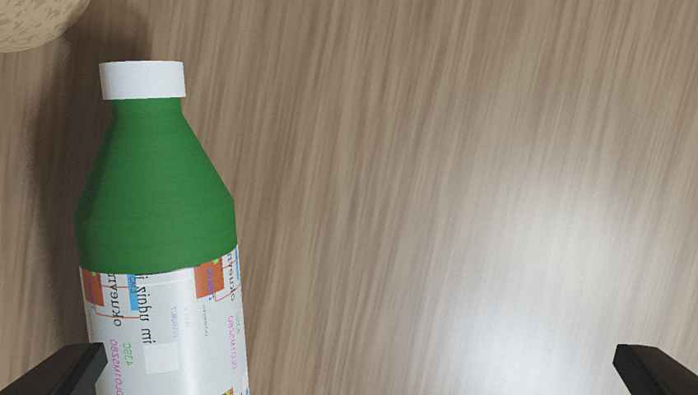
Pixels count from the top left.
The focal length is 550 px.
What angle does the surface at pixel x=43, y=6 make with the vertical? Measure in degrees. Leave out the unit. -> 1
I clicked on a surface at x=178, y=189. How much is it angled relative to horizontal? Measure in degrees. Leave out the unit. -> 37
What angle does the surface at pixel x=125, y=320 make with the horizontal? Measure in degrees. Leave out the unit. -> 18
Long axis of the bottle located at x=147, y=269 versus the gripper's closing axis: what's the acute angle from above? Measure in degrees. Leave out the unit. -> 88
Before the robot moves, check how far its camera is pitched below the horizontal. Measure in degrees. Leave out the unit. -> 76
